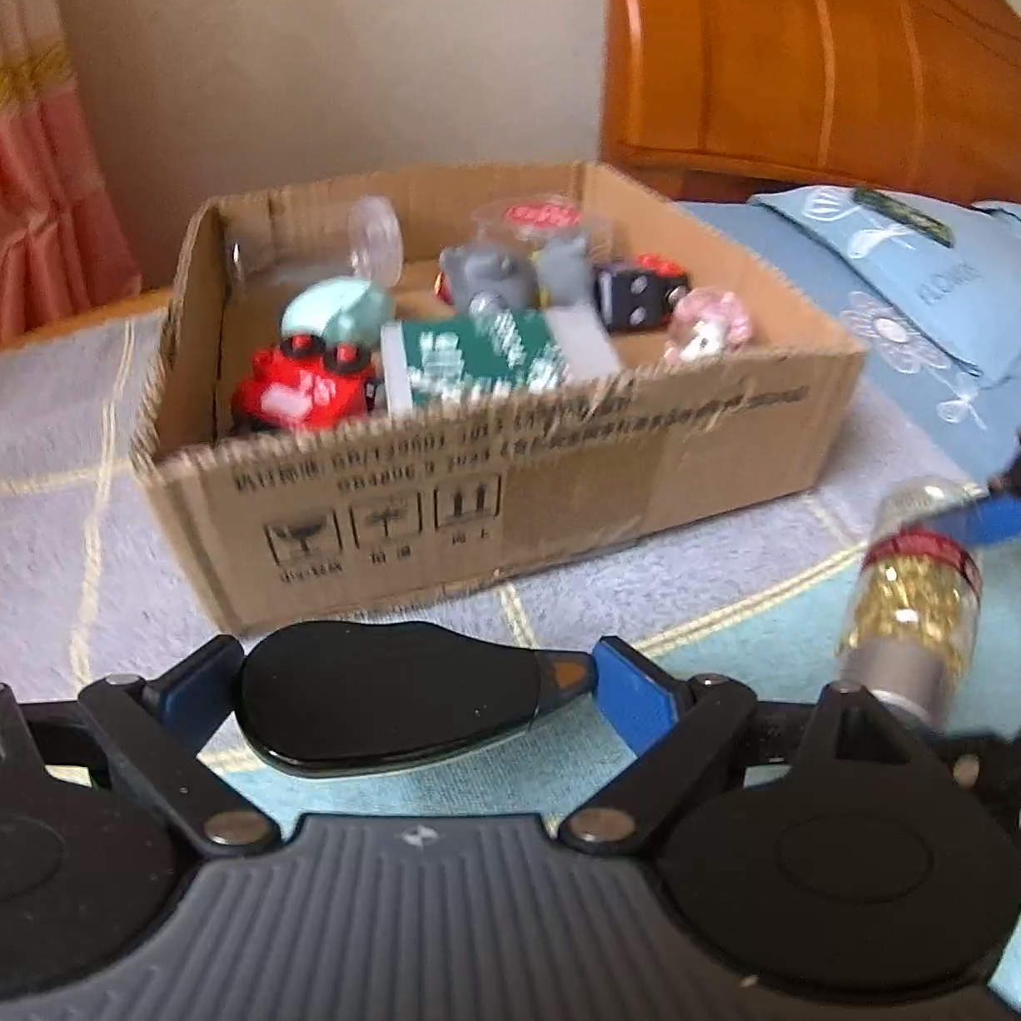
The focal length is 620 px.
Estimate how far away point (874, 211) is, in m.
0.592
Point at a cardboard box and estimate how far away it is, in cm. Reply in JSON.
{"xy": [382, 511], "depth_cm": 17.5}
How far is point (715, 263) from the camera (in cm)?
26.4
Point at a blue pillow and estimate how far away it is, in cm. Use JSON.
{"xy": [928, 278], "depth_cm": 52.3}
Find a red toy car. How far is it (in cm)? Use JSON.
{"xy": [303, 383], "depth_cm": 22.4}
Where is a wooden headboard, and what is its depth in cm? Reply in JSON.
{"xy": [761, 64], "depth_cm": 61.6}
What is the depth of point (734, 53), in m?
0.606
